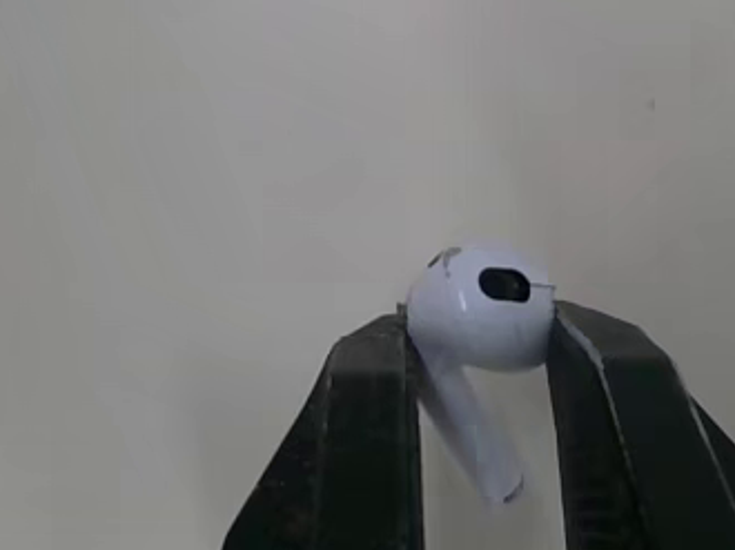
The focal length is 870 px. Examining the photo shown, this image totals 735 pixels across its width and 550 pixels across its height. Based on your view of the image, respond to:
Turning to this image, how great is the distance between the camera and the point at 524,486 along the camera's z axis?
106mm

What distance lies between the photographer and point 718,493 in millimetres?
66

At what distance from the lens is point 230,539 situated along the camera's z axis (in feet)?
0.226

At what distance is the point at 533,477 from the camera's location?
10.7 centimetres

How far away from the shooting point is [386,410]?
0.247 ft

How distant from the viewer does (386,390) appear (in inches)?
3.05

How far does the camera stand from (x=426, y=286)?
0.317ft

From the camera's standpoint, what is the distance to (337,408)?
0.077m

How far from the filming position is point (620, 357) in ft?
0.255

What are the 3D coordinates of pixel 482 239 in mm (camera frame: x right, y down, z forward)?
(16, -5, 121)
